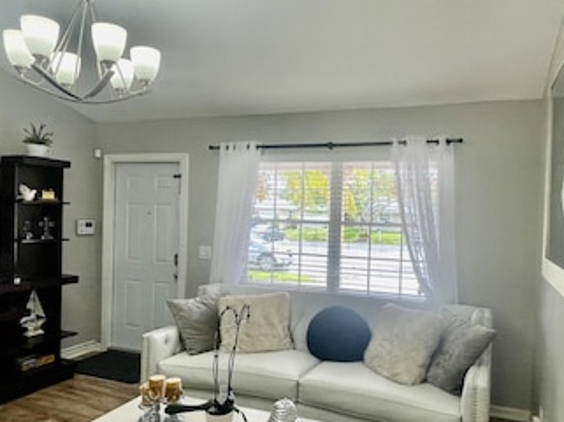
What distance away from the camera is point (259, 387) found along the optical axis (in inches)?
109

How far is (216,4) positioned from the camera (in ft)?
8.32

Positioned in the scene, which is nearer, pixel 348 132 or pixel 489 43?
pixel 489 43

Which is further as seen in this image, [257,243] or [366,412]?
[257,243]

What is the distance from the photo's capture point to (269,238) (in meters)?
3.86

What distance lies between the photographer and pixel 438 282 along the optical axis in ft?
10.1

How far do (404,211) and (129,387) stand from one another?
8.55ft

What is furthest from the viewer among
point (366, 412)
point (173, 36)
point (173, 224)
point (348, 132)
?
point (173, 224)

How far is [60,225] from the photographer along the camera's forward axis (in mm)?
4126

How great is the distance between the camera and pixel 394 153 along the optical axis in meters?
3.28

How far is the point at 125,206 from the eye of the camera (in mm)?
4605

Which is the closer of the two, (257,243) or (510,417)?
(510,417)

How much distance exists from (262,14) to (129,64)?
792 mm

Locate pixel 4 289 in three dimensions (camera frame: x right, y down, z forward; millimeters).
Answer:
(-2035, 593, 3477)

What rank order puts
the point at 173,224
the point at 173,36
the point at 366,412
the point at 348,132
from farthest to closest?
1. the point at 173,224
2. the point at 348,132
3. the point at 173,36
4. the point at 366,412

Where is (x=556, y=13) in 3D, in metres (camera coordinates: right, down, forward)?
(1.37, -0.98, 2.08)

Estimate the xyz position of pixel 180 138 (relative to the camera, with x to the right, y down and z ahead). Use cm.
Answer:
(-93, -68, 429)

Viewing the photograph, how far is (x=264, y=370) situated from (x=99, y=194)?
9.24ft

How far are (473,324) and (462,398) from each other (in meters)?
0.52

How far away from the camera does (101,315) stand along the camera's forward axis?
4618 mm

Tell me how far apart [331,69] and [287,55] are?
314mm

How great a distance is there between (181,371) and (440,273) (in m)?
1.92

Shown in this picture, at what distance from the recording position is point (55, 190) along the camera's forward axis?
162 inches
